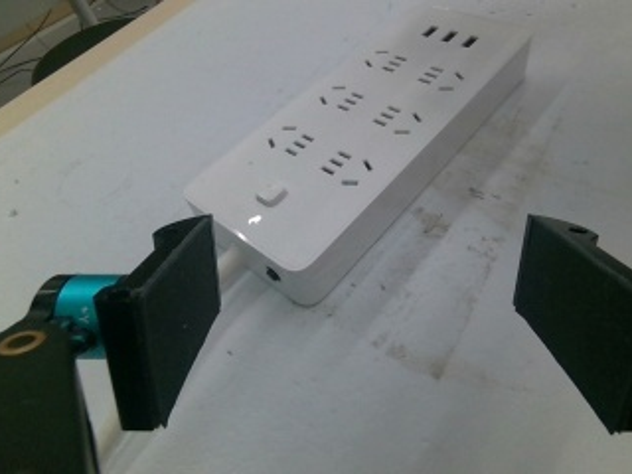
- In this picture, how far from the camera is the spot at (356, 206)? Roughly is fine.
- 0.19 meters
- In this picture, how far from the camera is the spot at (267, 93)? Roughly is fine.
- 0.32 meters
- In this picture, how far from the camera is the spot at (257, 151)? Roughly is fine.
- 0.23 meters
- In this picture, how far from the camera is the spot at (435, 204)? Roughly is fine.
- 0.22 meters
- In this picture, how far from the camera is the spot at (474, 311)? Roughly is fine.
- 0.18 meters
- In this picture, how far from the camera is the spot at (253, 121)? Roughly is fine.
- 0.30 meters
